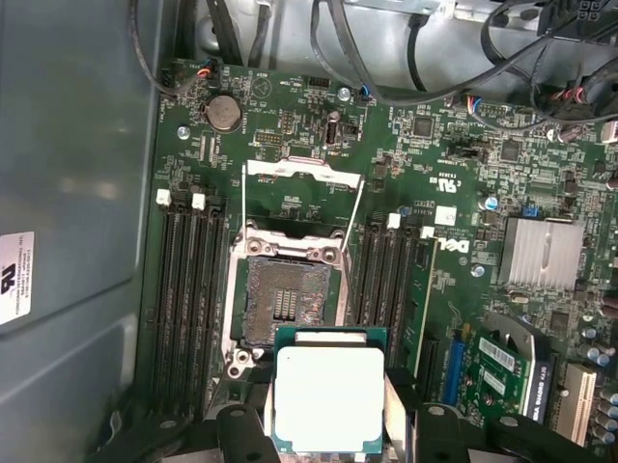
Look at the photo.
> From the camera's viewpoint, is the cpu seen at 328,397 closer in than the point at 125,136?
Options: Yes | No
Yes
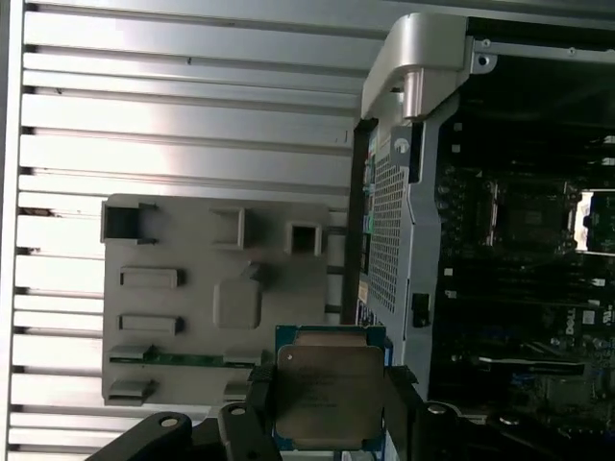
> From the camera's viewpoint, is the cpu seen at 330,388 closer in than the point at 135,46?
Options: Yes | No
Yes
